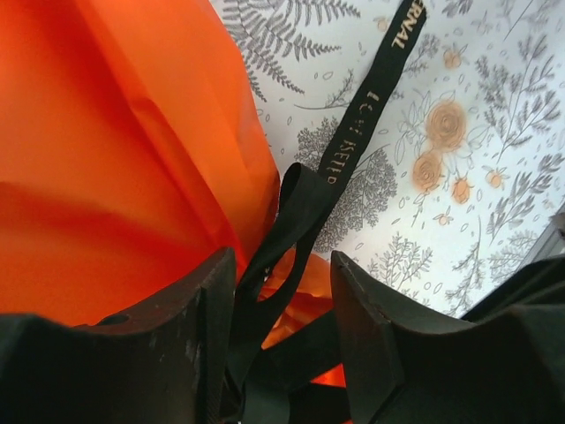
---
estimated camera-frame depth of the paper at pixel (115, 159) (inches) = 5.9
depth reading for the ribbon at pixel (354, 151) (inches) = 9.7
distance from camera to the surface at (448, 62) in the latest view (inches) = 10.8
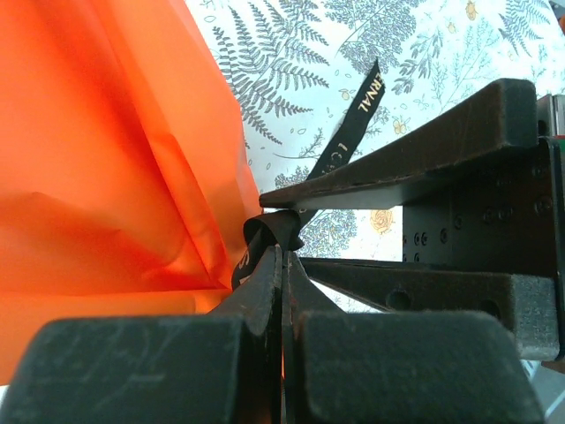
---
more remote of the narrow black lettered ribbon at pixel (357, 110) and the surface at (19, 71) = narrow black lettered ribbon at pixel (357, 110)
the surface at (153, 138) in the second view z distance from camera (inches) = 6.6
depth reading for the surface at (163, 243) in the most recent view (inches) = 7.2
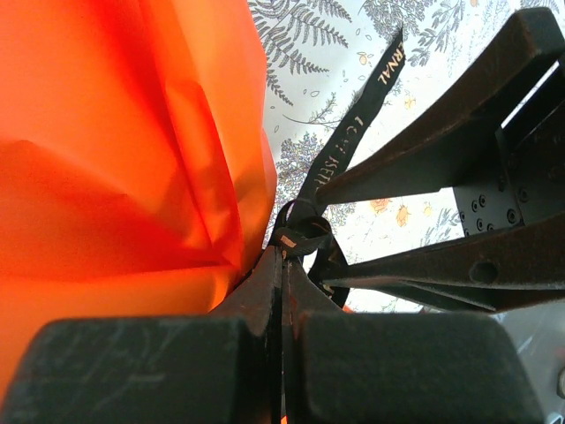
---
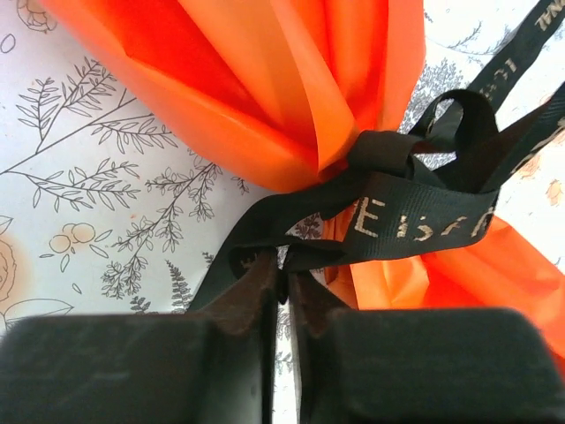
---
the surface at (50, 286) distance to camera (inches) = 6.0
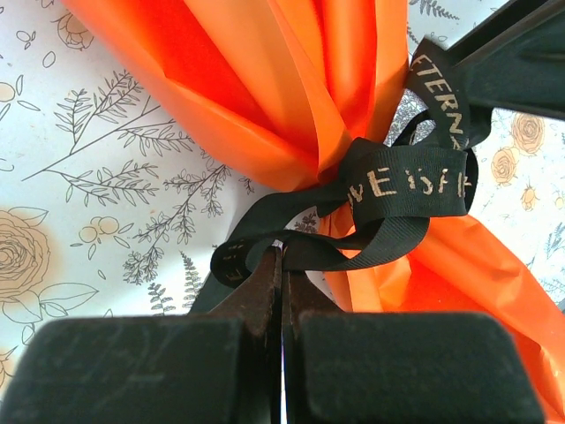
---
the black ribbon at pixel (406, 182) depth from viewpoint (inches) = 4.5
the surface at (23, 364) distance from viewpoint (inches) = 1.2
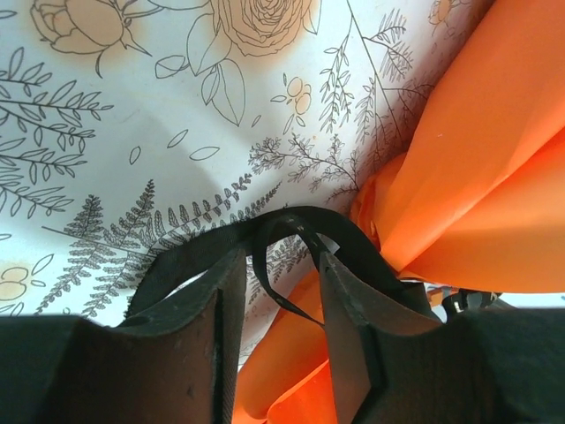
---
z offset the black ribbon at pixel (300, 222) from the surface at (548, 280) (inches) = 1.8
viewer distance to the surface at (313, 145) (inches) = 6.8
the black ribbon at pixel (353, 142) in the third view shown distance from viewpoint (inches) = 10.9
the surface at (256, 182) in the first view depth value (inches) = 6.7
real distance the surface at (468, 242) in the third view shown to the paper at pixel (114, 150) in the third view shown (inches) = 5.3
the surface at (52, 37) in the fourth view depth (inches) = 5.9
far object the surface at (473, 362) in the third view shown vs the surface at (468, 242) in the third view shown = surface at (468, 242) in the third view shown
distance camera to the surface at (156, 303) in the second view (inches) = 6.7
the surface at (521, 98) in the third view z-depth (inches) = 5.0
